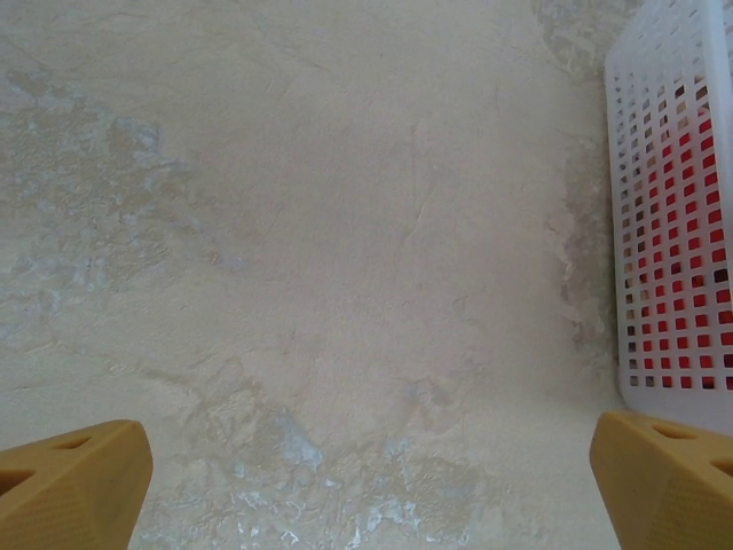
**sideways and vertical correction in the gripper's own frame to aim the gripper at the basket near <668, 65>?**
Right 190 mm and up 67 mm.

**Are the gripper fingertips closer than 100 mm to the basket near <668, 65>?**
No.

